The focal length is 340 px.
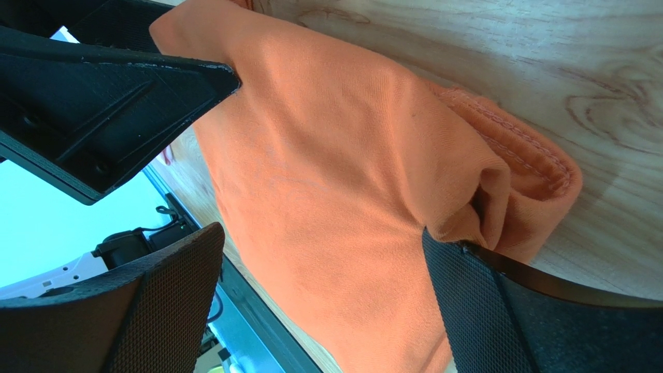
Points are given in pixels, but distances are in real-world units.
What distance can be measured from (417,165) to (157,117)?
0.379ft

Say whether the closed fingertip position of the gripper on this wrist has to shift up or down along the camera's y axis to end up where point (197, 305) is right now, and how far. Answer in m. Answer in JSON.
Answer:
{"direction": "down", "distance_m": 0.024}

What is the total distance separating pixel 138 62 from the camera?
13.3cm

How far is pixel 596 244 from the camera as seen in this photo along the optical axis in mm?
107

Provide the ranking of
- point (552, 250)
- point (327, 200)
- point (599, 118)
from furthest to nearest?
point (327, 200) > point (552, 250) > point (599, 118)

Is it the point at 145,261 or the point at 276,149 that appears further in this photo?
the point at 276,149

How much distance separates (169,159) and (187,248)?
1.423 feet

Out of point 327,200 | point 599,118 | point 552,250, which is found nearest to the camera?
point 599,118

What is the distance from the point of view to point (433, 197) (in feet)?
0.337

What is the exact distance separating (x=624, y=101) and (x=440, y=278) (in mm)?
78

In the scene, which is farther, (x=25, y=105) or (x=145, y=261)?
(x=25, y=105)

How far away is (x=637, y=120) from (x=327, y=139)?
10.1cm

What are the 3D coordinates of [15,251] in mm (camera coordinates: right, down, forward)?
(-663, 140, 703)

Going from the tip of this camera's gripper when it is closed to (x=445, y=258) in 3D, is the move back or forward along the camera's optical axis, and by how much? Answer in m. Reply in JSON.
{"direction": "back", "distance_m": 0.030}

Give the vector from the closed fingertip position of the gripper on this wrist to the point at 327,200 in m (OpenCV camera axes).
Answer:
(0.000, -0.010, 0.015)

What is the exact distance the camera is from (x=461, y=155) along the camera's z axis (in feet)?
0.319

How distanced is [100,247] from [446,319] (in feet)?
1.702

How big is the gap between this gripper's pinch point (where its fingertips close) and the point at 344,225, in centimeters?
1.8

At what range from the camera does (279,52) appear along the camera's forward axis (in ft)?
0.453

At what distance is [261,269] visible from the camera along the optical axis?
0.249 meters

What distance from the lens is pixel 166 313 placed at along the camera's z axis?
9.4 cm

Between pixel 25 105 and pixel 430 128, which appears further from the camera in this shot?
pixel 25 105

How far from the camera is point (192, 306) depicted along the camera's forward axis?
0.111m

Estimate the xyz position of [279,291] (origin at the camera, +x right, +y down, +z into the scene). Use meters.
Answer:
(-0.034, 0.077, 0.242)

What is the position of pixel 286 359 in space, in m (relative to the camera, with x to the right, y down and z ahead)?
(-0.057, 0.240, 0.459)

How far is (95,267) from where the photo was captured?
46.3 centimetres

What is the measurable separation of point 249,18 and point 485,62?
104 mm
